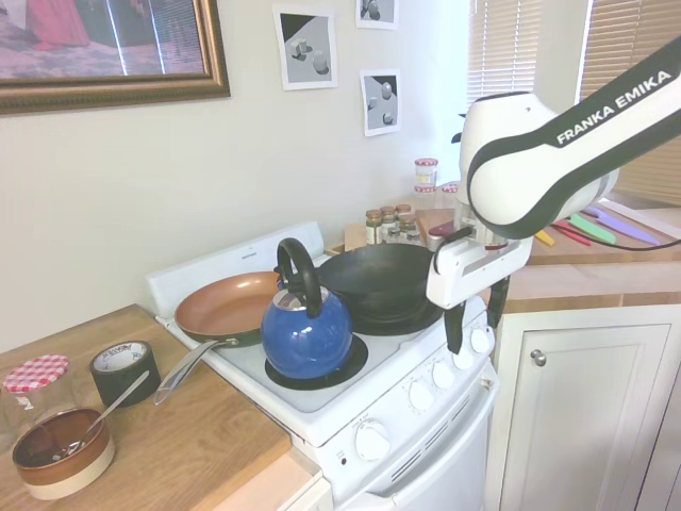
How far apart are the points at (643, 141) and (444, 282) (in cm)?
26.0
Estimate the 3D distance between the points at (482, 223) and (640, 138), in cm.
21.9
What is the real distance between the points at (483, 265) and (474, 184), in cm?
17.6
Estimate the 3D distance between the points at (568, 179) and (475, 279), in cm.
22.3
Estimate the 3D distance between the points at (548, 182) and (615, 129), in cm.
6.2
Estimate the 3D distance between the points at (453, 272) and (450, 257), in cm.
2.0
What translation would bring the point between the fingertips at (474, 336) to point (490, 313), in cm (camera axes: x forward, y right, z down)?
1.4, 3.0, -3.4
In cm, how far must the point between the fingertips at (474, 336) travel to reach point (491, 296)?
6.8
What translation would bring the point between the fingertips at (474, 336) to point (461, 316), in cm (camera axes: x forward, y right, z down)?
-6.4, -3.8, -4.0
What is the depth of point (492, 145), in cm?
40.5
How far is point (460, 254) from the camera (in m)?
0.517
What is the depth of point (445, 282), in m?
0.522
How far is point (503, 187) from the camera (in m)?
0.387
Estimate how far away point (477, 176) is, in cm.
41.1
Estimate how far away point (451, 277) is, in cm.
52.0
